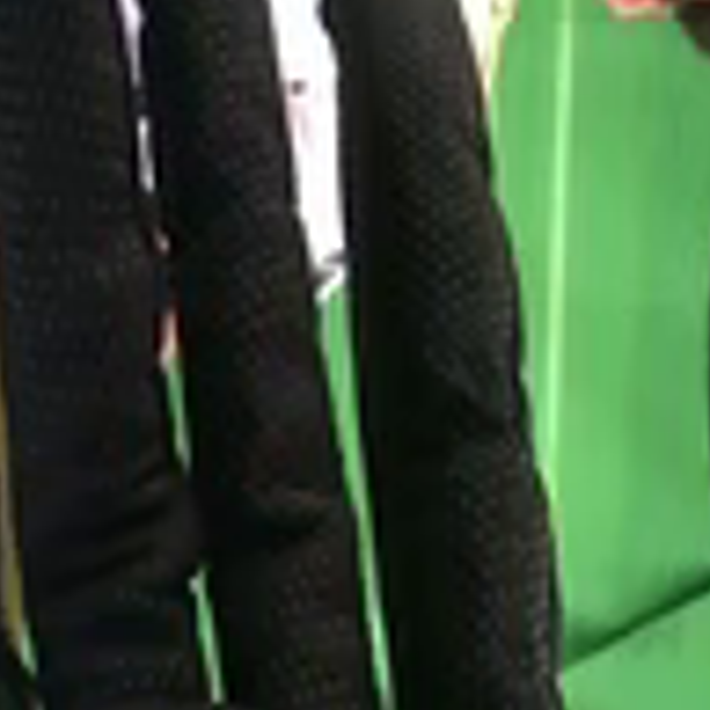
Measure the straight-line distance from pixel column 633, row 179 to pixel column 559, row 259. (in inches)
4.6 in
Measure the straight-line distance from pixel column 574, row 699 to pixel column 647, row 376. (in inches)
11.4 in
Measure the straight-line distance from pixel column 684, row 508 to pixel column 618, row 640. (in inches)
5.6 in
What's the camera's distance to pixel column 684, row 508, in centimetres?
127.8 cm
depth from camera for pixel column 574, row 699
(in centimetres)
130.1 cm
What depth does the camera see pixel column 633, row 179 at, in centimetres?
125.9 cm
